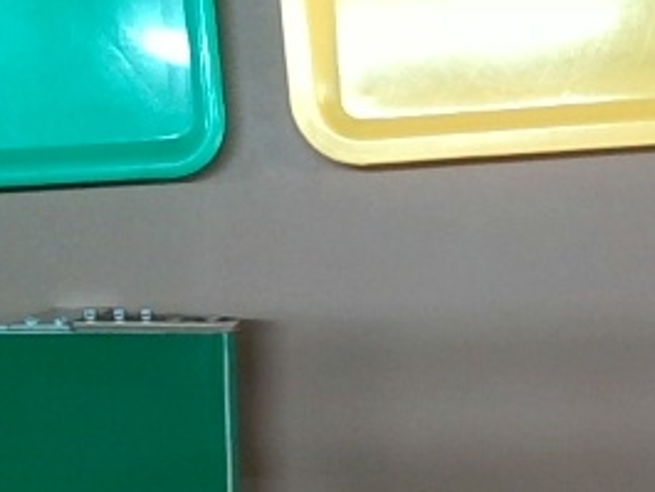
[request] Camera distance of the surface at column 305, row 384, in centimeters? Roughly is fine. Spell it out.
[reply] fifty-six centimetres
[request] Quick one: depth of the surface at column 124, row 196, in centimeters? Roughly is fine. Spell it out.
[reply] fifty-six centimetres
[request] Could you check if the surface at column 342, row 6 is closer to the camera than 100 centimetres?
[reply] yes
[request] Distance from the surface at column 460, row 55 to the surface at column 124, row 196, in centimeters? Roughly is fine. Spell it out.
[reply] twenty centimetres
[request] What's the as-the-crow-flies distance from the surface at column 305, row 384 to the surface at column 470, row 218, in centimeters? Roughly is fine. Spell it out.
[reply] fourteen centimetres
[request] What's the distance from my viewpoint to the surface at column 515, row 456, in centimeters? Roughly is fine. Spell it out.
[reply] fifty-four centimetres
[request] The surface at column 515, row 456 to the surface at column 342, row 6, how far, in centimeters? Roughly is fine. Spell it out.
[reply] twenty-seven centimetres
